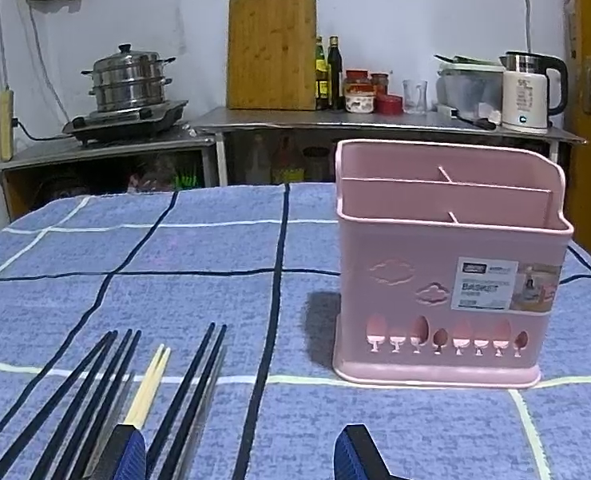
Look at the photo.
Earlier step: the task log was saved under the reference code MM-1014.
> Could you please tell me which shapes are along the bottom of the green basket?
The basket is actually pink, and it has spoon-like and fork-like shapes along the bottom.
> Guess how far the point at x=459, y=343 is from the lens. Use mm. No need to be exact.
about 298 mm
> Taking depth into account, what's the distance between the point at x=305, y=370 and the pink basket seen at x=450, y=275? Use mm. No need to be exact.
about 115 mm
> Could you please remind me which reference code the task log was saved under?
The task log was saved under the reference code MM-1014.
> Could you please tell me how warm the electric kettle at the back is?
Sorry, the photo can't show that.
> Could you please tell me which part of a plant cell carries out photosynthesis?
The chloroplast.
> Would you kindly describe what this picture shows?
A pink divided basket and several chopsticks rest on a blue cloth with dark and pale lines, with a stacked steamer pot, bottles, jars and a kettle on counters behind.
